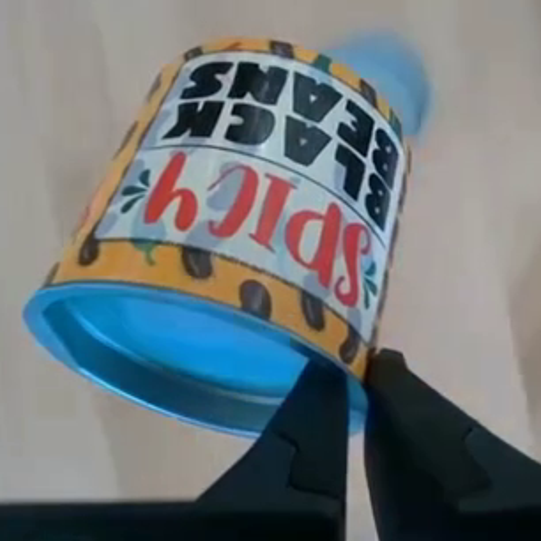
Tell me how wide the can located at 216,281 is.
Options: 0.7 centimeters | 5.4 centimeters | 2.7 centimeters | 1.3 centimeters
5.4 centimeters
Can you estimate how long the can located at 216,281 is?
Options: 17.8 centimeters | 38.4 centimeters | 82.5 centimeters | 8.3 centimeters
8.3 centimeters
Give the depth of the can located at 216,281 relative to the camera.
Options: 8.4 centimeters | 13.6 centimeters
8.4 centimeters
